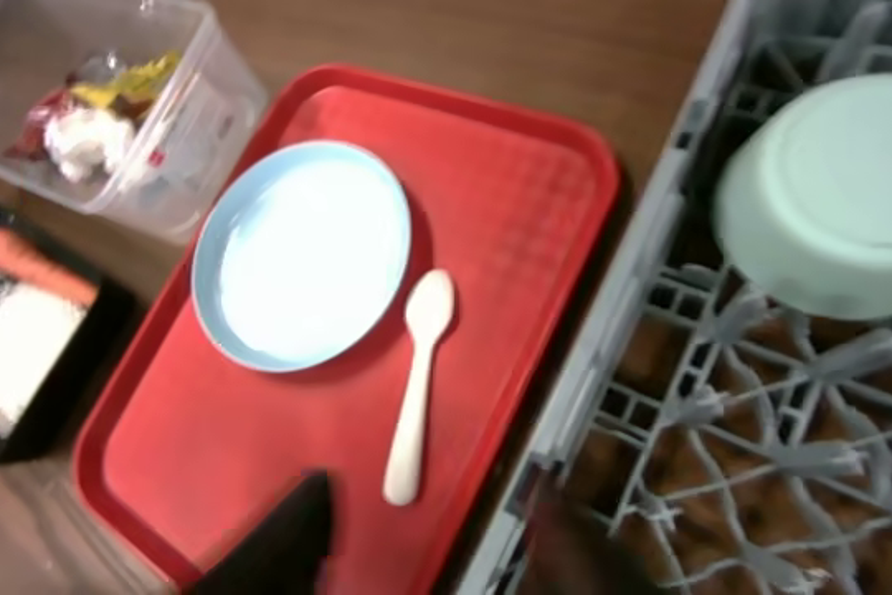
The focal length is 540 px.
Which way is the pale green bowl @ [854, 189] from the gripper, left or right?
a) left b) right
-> b
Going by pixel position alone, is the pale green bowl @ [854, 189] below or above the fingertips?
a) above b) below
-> a
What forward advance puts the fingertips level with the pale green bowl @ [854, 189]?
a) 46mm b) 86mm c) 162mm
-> c
